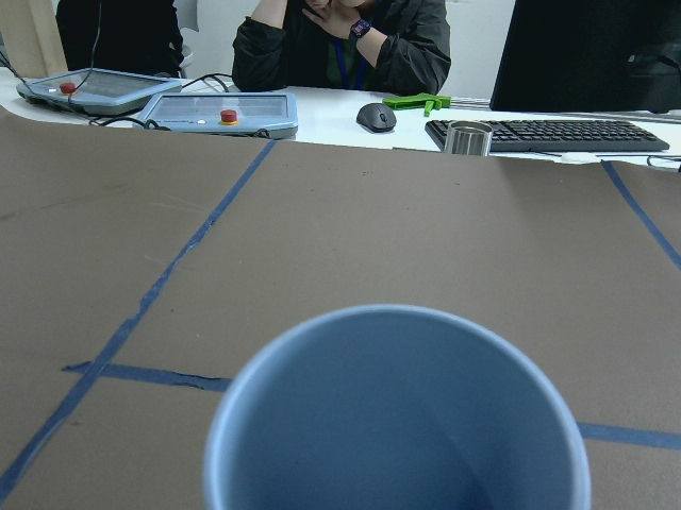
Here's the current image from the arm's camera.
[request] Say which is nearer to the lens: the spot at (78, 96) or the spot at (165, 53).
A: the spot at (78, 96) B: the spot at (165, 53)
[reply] A
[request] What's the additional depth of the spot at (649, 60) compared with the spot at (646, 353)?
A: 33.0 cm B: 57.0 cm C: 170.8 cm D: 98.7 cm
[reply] A
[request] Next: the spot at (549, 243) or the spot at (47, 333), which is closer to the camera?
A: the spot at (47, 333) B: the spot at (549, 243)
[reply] A
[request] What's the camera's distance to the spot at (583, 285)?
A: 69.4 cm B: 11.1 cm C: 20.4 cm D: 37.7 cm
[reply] D
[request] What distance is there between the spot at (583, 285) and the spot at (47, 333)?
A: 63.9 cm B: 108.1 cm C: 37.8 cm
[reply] C
